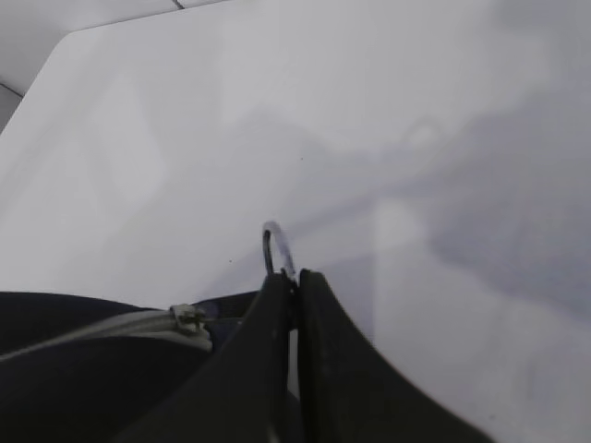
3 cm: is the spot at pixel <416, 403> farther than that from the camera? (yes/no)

Yes

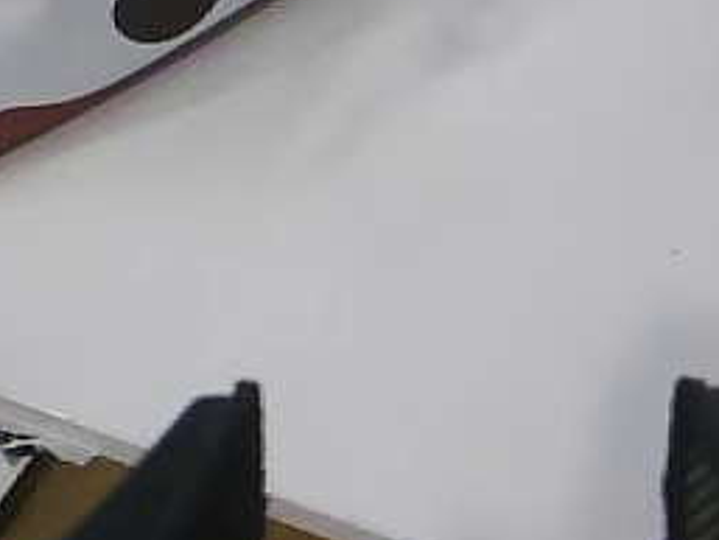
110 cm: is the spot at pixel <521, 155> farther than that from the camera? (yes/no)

No

